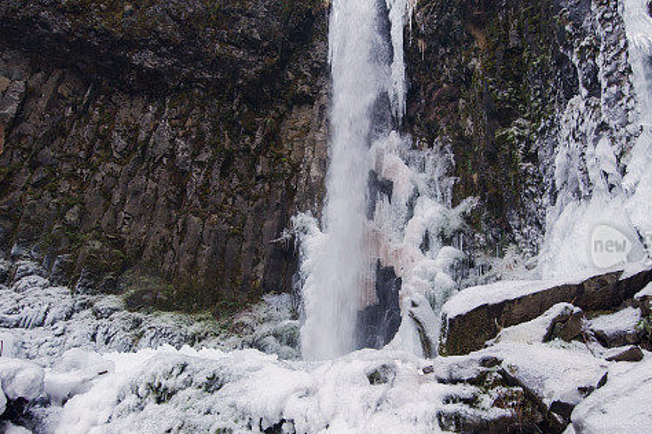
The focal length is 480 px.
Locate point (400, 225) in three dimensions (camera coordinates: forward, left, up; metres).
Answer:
(13.59, -2.16, -0.28)

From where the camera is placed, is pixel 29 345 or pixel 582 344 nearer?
pixel 582 344

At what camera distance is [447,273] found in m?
11.8

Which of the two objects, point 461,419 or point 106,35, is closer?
point 461,419

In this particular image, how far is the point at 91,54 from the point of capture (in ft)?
49.6

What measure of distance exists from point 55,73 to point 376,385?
14.8 m

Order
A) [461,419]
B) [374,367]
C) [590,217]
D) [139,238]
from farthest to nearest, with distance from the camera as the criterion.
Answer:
[139,238], [590,217], [374,367], [461,419]

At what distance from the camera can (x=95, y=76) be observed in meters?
15.5

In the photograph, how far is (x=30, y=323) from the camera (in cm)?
1253

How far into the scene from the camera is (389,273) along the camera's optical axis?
1325cm

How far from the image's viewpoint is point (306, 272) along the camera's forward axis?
46.8 feet

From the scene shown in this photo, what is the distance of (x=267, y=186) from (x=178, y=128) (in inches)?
133

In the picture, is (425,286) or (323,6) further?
(323,6)

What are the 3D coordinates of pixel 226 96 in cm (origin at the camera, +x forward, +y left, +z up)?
(1609, 321, 388)

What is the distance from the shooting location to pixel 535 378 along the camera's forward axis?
4.38m

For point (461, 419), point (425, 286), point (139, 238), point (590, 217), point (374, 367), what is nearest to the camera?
point (461, 419)

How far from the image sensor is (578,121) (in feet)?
31.9

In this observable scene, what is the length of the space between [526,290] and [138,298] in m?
10.9

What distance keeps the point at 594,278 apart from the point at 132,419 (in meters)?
5.76

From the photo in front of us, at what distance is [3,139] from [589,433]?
52.5ft

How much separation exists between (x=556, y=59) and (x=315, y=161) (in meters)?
7.53

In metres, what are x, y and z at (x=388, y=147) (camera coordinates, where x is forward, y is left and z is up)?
(14.83, -1.96, 2.10)

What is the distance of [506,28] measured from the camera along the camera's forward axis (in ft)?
40.4
